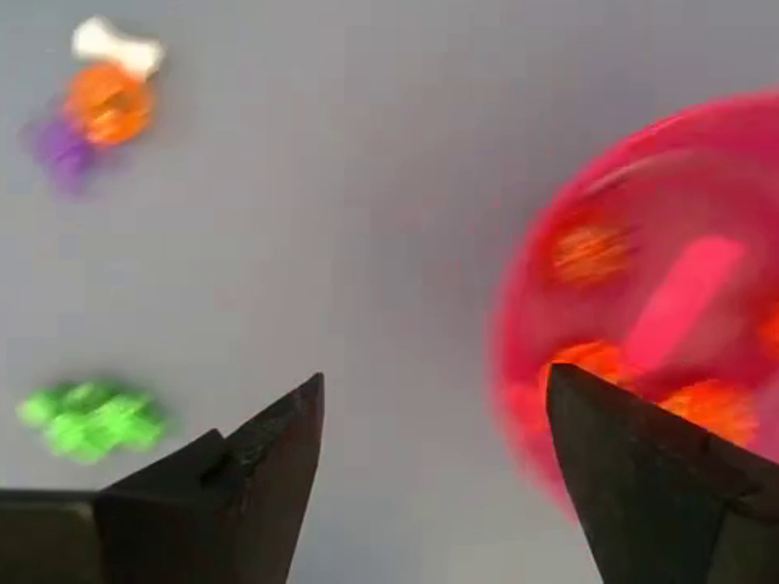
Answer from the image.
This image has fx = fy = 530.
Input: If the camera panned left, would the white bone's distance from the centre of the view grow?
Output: no
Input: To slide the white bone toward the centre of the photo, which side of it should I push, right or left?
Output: left
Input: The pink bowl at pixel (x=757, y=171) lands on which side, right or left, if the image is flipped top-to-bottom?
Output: right
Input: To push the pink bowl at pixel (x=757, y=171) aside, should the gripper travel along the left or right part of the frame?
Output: right
